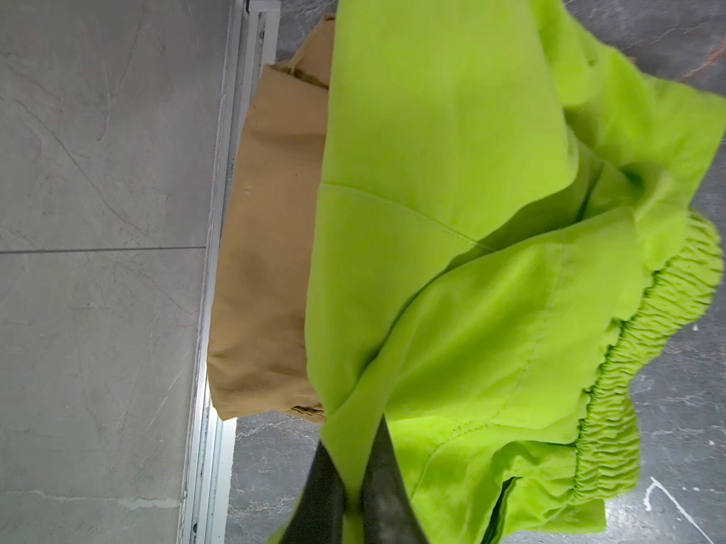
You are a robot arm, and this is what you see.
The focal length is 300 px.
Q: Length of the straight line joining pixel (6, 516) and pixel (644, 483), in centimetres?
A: 44.9
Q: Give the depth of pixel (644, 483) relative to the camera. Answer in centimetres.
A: 24.2
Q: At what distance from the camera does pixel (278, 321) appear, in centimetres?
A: 26.2
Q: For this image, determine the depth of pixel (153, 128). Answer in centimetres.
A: 25.4
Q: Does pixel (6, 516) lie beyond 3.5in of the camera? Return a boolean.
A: true
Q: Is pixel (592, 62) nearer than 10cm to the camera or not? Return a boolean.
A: false
